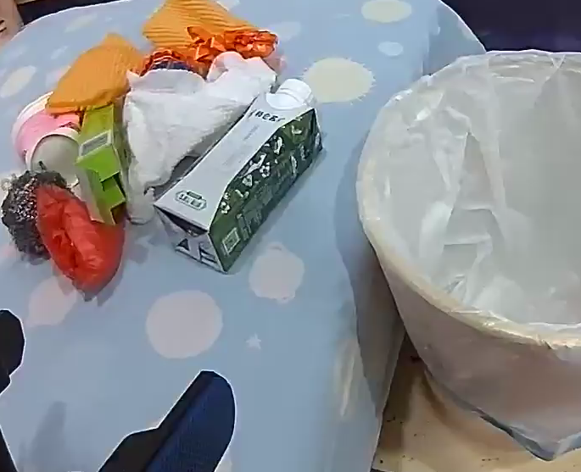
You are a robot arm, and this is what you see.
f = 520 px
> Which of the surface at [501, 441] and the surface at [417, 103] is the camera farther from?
The surface at [501, 441]
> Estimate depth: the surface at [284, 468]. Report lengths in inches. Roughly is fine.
10 in
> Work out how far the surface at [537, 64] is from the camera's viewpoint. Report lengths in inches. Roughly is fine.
14 in
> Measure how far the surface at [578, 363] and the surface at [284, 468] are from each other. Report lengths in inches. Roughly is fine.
6 in
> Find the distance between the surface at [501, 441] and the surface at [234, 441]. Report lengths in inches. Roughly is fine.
11 in
